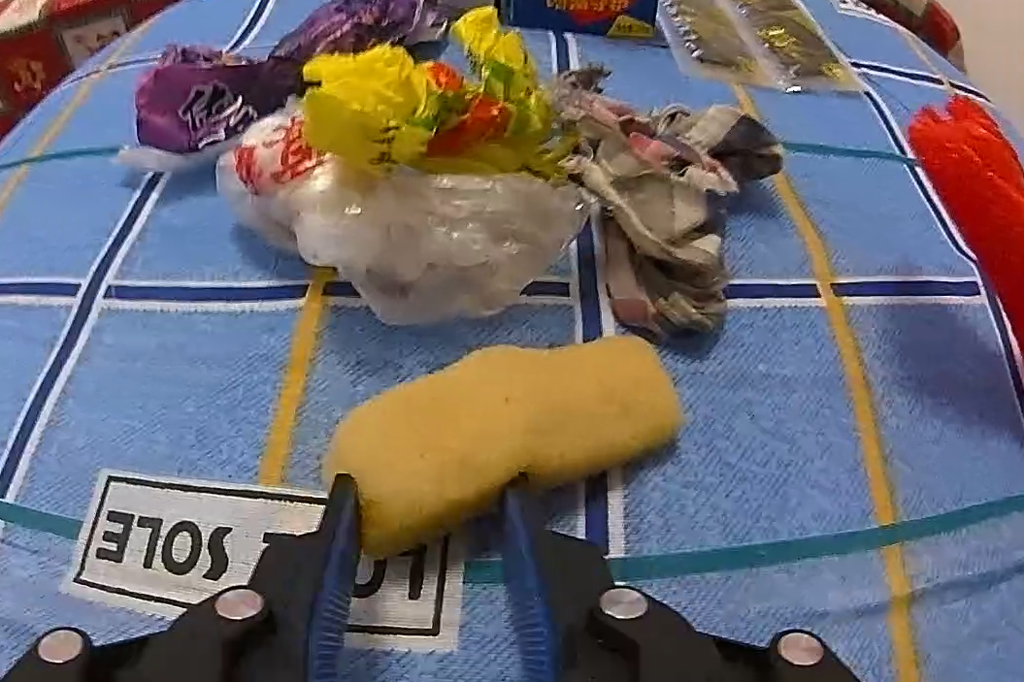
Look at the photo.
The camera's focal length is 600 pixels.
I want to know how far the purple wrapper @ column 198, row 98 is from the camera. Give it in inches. 7.7 inches
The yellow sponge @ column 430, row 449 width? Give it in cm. 2.7 centimeters
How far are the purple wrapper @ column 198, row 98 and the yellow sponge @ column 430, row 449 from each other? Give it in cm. 16.0 centimeters
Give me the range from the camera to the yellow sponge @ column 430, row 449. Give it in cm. 11.6 centimeters
